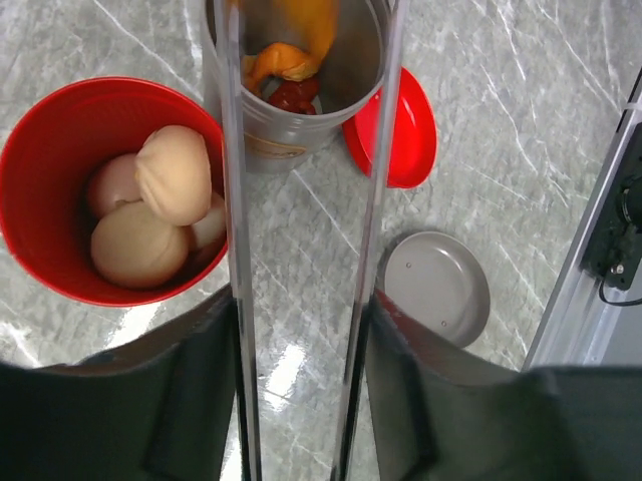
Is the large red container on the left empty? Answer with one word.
No

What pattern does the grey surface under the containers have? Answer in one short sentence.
It has a marble-like pattern with pale veins.

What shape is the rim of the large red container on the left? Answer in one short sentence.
The rim of the large red container is round.

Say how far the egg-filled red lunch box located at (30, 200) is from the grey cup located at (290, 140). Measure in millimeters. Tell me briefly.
I'd say 137 mm.

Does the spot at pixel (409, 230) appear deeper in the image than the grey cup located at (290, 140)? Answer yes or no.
yes

